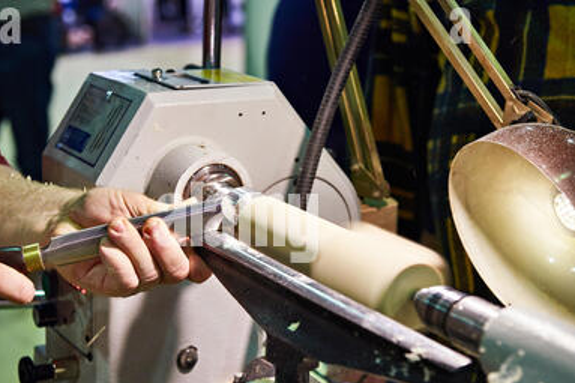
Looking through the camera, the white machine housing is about 121 centimetres away.
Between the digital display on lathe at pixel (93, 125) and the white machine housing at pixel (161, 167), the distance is 9 centimetres.
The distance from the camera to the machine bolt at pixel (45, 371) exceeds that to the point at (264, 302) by 26 centimetres.
